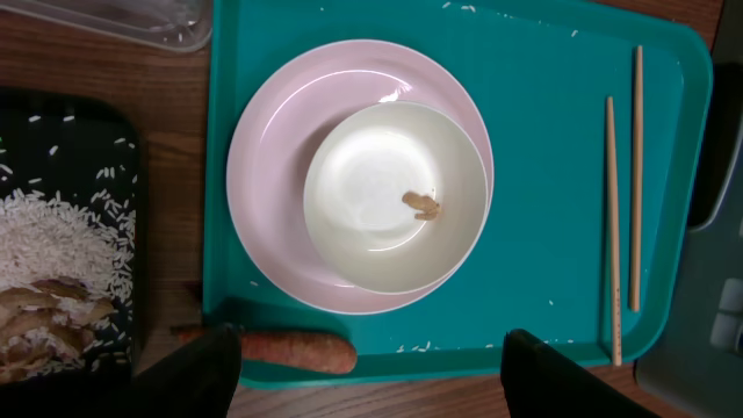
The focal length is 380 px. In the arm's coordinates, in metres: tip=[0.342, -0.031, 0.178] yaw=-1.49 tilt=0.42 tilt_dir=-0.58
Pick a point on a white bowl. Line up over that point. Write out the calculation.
White bowl: pixel (398, 150)
Going straight down, the gripper lands at: (308, 231)
Error right in the picture: about 0.067 m
Error up in the picture: about 0.053 m
Picture right, in the arm's axes = (cos(yaw), sin(yaw)) = (cos(-1.49), sin(-1.49)) = (0.081, -0.997)
Picture up, in the arm's axes = (-sin(yaw), cos(yaw)) = (0.997, 0.081)
Move = error right * picture right + error up * picture up = 0.067 * (0.081, -0.997) + 0.053 * (0.997, 0.081) = (0.058, -0.063) m
New position = tip + move = (0.342, -0.031) + (0.058, -0.063) = (0.400, -0.094) m
Distance to move = sqrt(0.058^2 + (-0.063)^2) = 0.086 m
Lined up to begin with (within 0.02 m)? 0.086 >= 0.02, so no
